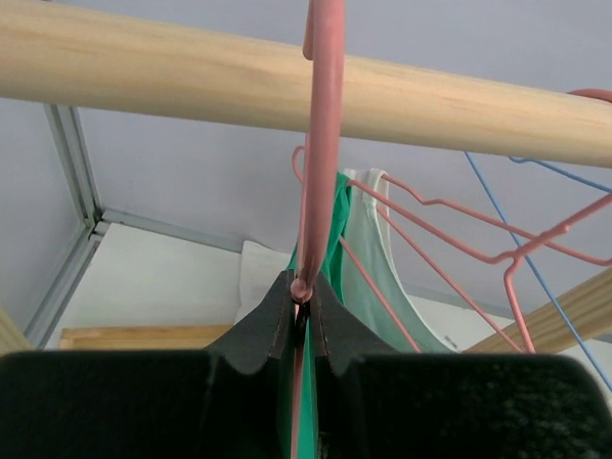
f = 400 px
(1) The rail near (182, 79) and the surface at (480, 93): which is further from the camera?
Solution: The surface at (480, 93)
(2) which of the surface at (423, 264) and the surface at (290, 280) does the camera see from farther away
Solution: The surface at (423, 264)
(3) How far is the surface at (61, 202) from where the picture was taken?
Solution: 0.650 m
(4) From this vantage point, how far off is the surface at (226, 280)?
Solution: 0.710 m
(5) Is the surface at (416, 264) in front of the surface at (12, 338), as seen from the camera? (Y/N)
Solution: N
